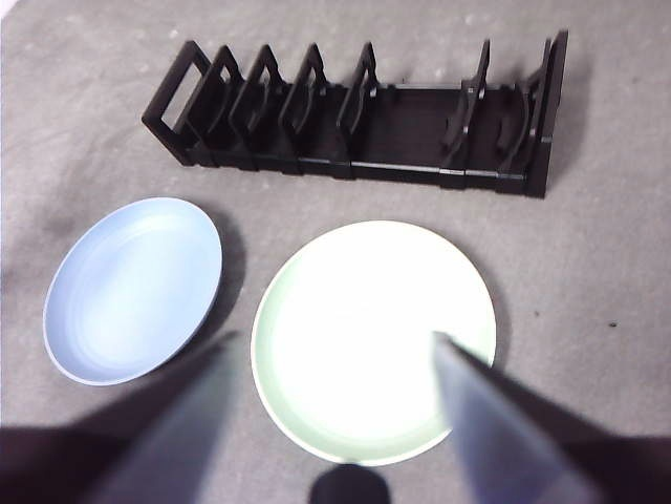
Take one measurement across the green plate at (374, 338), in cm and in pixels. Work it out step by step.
True span: about 20.3 cm
Edge pixels: (301, 448), (437, 234)
Apparent span = sqrt((437 - 301)^2 + (448 - 234)^2) = 254 px
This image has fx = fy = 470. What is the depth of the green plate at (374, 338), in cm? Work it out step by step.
Distance from the camera = focal length * true span / apparent span = 470 * 20.3 / 254 = 37.6 cm
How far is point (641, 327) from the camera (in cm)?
34.9
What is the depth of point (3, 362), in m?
0.50
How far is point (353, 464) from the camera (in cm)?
35.9
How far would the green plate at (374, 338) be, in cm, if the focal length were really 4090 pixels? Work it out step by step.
Distance from the camera = focal length * true span / apparent span = 4090 * 20.3 / 254 = 326.9 cm
